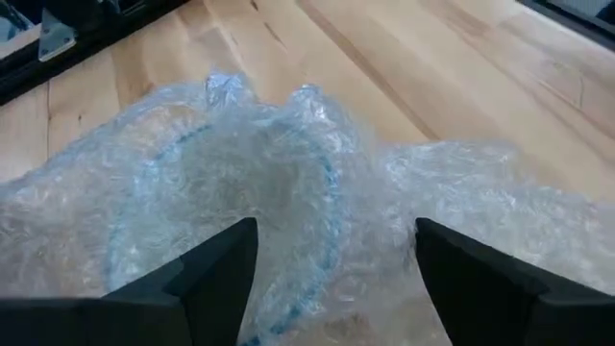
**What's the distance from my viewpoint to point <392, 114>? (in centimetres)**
The depth is 23.1 centimetres.

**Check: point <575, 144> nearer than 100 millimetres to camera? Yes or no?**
no

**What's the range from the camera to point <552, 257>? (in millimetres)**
It's about 162 millimetres away.

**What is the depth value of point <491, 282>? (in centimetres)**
It's about 6.7 centimetres away.

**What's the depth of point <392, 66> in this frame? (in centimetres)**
That's 25.3 centimetres.

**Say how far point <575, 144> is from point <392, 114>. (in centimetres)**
Estimated: 11.3 centimetres.

